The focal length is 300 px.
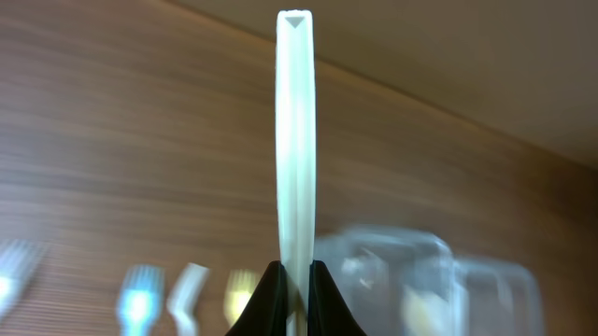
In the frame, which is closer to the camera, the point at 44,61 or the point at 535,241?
the point at 44,61

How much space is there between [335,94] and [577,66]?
317mm

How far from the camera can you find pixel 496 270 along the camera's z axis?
48.7 centimetres

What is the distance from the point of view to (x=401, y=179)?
453mm

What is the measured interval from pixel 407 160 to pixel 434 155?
6.1 centimetres

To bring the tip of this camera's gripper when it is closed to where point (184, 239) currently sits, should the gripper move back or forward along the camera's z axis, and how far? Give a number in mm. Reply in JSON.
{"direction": "forward", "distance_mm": 222}

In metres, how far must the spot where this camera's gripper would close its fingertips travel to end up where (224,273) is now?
0.26

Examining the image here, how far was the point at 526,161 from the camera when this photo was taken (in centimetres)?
59.4

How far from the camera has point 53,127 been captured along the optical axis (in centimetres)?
29.5

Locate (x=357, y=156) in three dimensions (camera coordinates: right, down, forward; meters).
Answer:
(0.081, -0.018, 0.431)

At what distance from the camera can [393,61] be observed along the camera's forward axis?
43.2 cm

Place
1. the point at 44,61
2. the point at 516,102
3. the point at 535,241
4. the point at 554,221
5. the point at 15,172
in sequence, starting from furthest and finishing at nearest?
1. the point at 554,221
2. the point at 535,241
3. the point at 516,102
4. the point at 44,61
5. the point at 15,172

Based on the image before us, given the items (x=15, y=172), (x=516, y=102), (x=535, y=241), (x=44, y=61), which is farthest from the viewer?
(x=535, y=241)

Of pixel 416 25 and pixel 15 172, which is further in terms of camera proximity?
pixel 416 25

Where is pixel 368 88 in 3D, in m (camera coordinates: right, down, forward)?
(0.107, -0.125, 0.471)

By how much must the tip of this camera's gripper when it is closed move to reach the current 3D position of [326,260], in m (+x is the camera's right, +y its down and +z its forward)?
(0.034, 0.080, 0.278)

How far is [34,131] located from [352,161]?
0.36m

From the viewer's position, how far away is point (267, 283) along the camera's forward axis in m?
0.08

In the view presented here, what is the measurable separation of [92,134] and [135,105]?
0.175ft

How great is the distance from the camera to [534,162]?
0.60 meters

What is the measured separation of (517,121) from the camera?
542mm

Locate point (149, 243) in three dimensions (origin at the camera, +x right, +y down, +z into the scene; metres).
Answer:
(-0.151, 0.075, 0.303)

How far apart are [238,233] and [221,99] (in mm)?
163

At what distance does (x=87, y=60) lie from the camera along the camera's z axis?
0.32m

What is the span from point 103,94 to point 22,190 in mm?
117

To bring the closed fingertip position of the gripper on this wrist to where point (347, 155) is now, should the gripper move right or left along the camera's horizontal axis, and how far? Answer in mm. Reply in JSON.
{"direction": "right", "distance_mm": 67}

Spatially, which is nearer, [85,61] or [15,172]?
[15,172]
